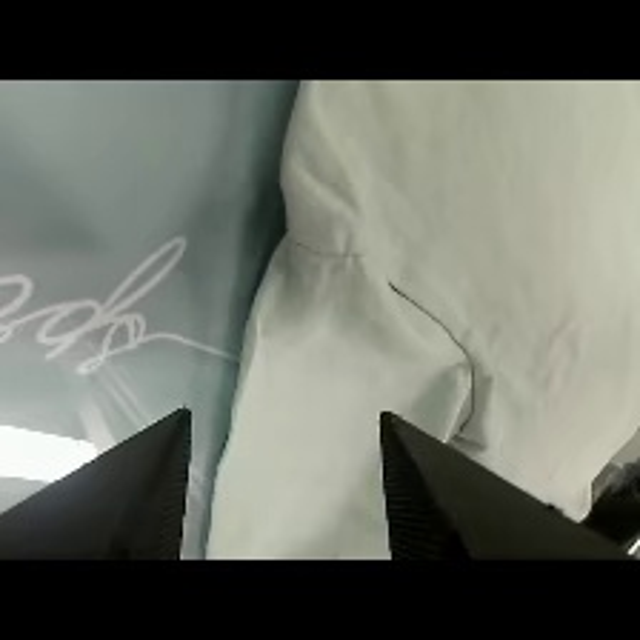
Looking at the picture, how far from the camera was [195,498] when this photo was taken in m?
0.249

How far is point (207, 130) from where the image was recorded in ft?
0.577

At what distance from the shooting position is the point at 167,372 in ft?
0.684

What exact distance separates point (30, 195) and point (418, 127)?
13.3cm

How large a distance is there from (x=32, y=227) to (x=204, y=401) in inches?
3.46

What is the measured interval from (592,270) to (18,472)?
32.3 centimetres

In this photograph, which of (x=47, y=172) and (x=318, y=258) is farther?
(x=318, y=258)

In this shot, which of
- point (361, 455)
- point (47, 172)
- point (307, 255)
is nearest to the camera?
point (47, 172)

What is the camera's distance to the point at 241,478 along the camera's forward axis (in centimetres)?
25.6

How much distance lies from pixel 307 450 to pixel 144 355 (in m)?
0.100

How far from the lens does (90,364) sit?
0.188m

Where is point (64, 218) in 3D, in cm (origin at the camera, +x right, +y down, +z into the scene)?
(-5.5, -2.7, 16.2)

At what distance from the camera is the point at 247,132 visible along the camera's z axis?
7.27 inches

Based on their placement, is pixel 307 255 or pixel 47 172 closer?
pixel 47 172

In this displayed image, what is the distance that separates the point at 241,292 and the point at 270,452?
7.5 centimetres

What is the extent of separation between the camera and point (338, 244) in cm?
22.8

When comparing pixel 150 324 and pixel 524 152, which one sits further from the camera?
pixel 524 152

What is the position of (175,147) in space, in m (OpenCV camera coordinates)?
(-0.031, -0.046, 0.172)

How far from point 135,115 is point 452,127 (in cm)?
12.7

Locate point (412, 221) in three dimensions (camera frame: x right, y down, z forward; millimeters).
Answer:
(43, -41, 258)

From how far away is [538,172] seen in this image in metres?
0.298

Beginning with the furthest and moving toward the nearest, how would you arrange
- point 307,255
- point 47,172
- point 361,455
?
point 361,455 > point 307,255 > point 47,172

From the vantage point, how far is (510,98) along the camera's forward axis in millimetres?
259
